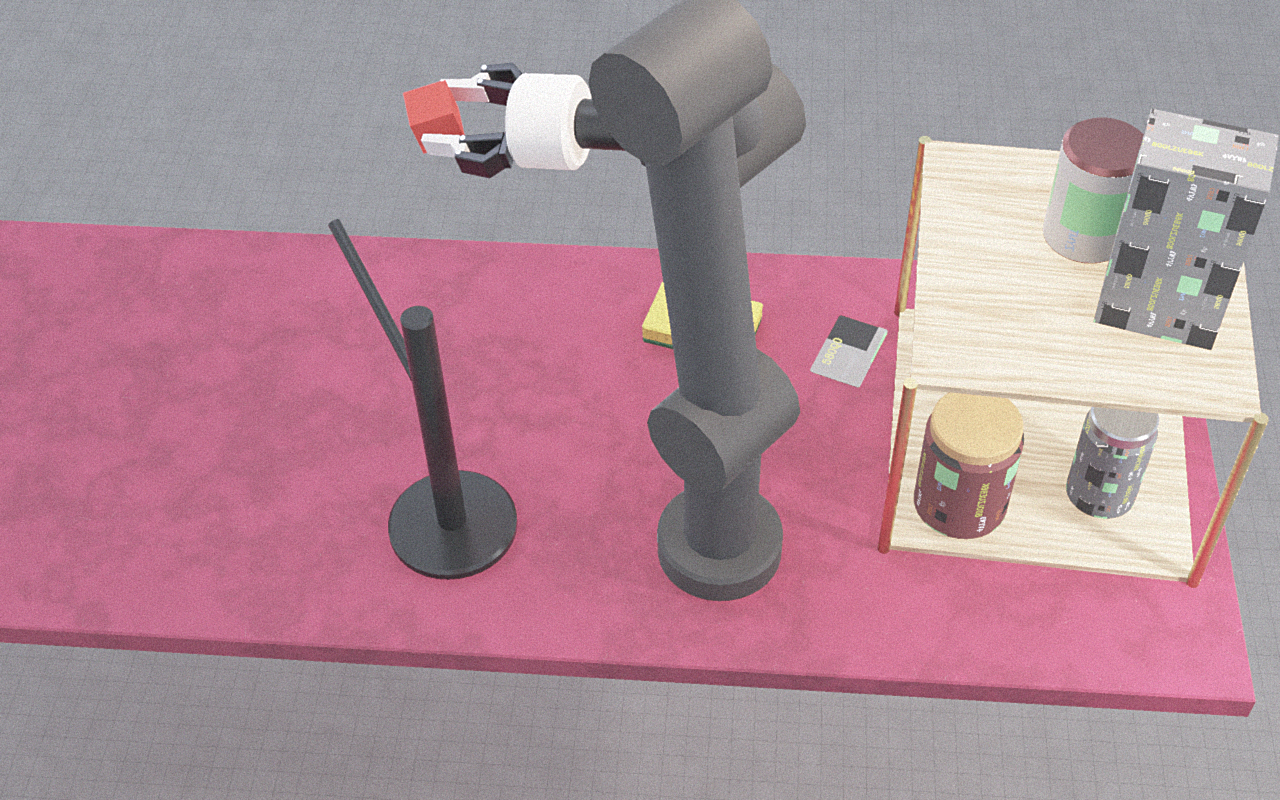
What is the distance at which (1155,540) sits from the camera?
157.1cm

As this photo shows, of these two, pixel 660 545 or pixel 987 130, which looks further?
pixel 987 130

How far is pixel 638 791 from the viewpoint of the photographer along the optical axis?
216.9 centimetres

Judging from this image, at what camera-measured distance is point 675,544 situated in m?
1.543

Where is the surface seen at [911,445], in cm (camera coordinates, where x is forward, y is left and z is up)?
(164.8, -26.5, -4.4)

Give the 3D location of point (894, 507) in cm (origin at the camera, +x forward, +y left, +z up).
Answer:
(152.0, -22.9, -9.7)

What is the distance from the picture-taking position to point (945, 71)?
307.9 centimetres

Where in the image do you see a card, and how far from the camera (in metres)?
(849, 351), 1.736 metres

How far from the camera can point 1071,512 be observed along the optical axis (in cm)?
159.3

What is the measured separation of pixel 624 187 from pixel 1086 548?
4.881 ft

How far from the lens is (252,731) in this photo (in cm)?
223.4

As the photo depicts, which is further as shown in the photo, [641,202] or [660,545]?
[641,202]

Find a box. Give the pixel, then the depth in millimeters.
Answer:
[1186, 227], 1325 millimeters

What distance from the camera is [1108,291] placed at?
4.601ft

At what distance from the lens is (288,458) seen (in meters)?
1.660

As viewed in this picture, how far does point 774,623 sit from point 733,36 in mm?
585

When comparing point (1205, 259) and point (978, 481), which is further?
point (978, 481)

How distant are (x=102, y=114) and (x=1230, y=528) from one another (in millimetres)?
2043

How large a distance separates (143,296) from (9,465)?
0.800 feet
